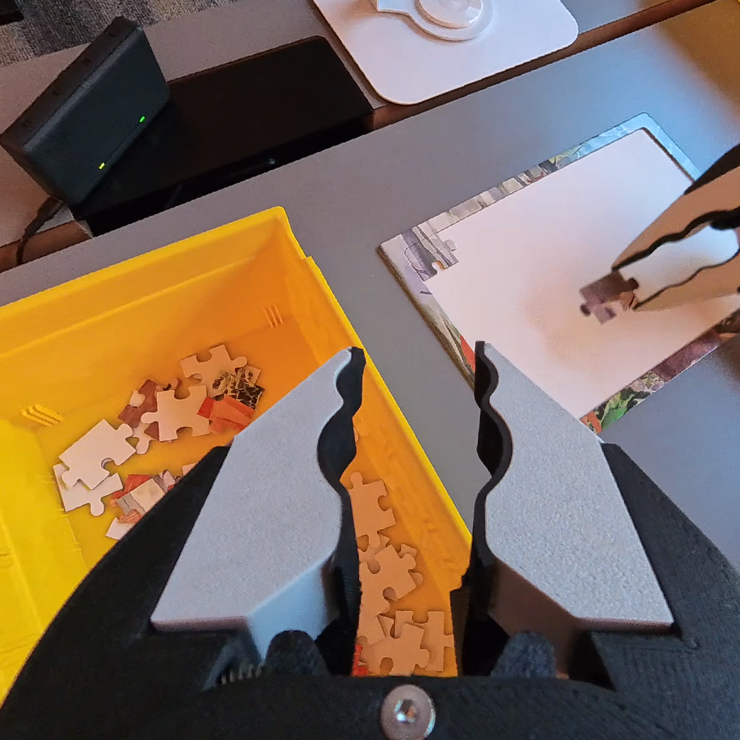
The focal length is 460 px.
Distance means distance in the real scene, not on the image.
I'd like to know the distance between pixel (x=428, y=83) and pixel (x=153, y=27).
About 24 cm.
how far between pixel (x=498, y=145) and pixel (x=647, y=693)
About 44 cm.
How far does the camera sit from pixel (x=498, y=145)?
About 41 cm.
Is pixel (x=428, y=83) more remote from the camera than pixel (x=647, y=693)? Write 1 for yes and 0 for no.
1
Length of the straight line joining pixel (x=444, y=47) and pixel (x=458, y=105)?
About 6 cm.
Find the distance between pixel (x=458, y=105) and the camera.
About 42 cm.
